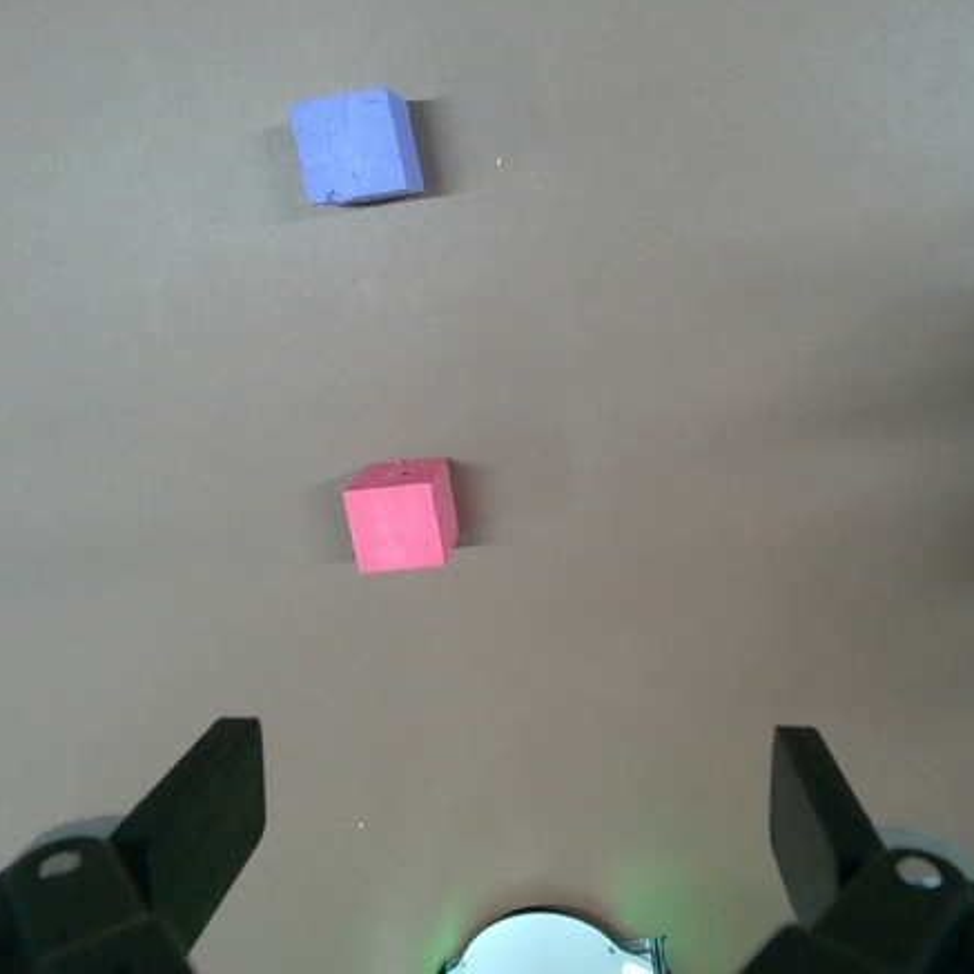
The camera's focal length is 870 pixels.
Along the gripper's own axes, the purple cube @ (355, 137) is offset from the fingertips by 11.9 cm to the left, 21.6 cm up and 36.7 cm forward.
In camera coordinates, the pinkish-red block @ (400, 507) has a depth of 57.2 cm.
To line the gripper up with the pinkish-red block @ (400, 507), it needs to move 10.5 cm to the left.
